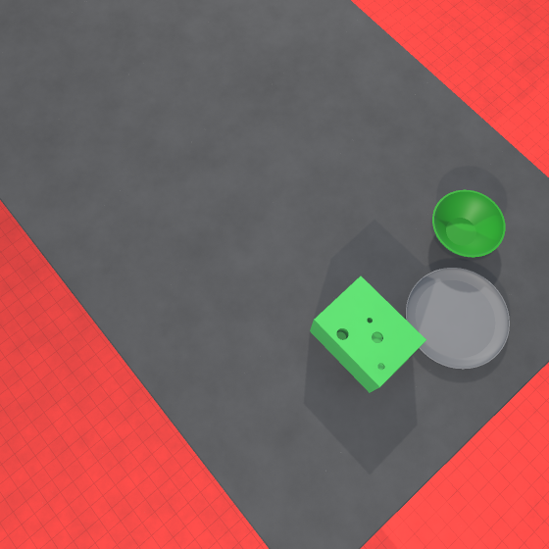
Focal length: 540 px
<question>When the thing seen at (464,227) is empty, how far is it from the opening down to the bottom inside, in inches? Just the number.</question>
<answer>1.2</answer>
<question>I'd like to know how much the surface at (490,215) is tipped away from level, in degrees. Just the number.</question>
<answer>53</answer>
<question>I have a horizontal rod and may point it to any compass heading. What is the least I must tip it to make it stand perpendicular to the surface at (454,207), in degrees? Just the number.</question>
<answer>45</answer>
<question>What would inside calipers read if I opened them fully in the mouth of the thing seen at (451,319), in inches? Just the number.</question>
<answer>5.3</answer>
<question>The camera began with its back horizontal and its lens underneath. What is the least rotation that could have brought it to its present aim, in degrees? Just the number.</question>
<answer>18</answer>
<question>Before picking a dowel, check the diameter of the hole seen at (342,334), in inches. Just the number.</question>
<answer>0.6</answer>
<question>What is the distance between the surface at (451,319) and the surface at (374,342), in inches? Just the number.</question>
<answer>5.6</answer>
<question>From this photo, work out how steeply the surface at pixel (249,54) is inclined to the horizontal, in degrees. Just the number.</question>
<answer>0</answer>
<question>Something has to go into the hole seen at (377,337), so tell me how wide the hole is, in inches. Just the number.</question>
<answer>0.5</answer>
